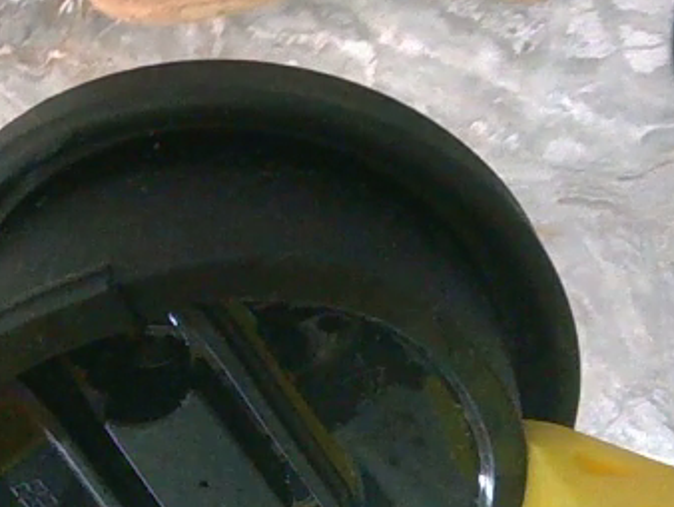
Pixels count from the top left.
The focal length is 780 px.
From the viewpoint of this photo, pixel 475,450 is 88 mm away.
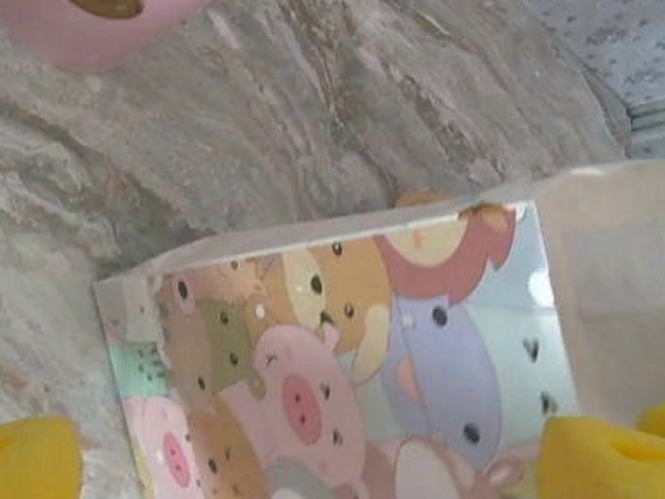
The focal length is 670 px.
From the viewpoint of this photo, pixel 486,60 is 706 mm away.
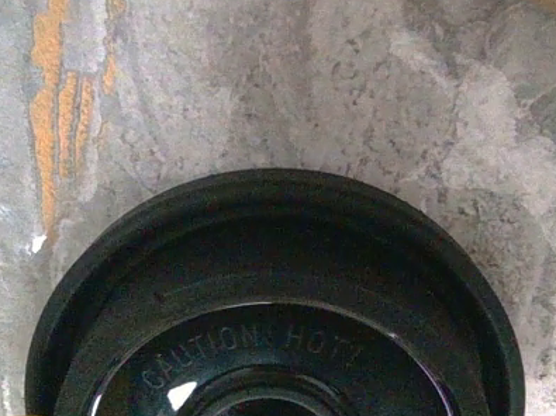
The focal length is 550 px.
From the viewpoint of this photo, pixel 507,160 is 92 mm away.
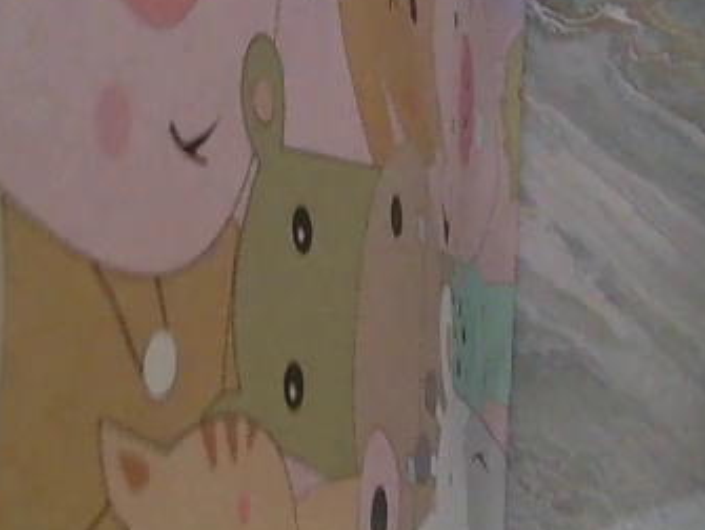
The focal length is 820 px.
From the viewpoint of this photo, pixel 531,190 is 212 mm away.
